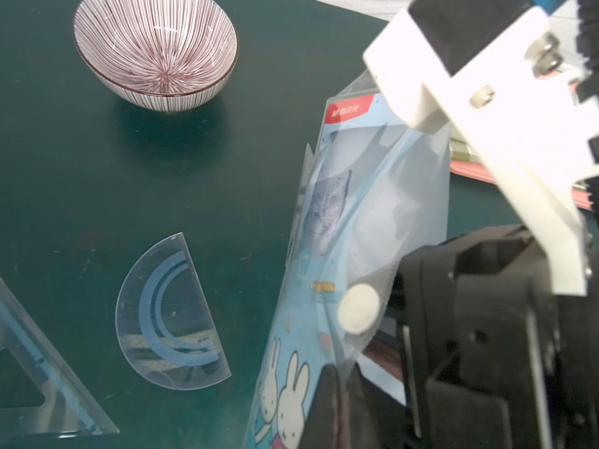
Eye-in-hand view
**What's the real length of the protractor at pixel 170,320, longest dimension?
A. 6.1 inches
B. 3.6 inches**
B

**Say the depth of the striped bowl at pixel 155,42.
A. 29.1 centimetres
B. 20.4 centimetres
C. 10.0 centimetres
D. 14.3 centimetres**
A

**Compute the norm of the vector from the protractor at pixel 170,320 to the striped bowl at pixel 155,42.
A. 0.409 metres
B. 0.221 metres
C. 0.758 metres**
B

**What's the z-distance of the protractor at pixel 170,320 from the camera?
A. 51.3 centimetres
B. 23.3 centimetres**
B

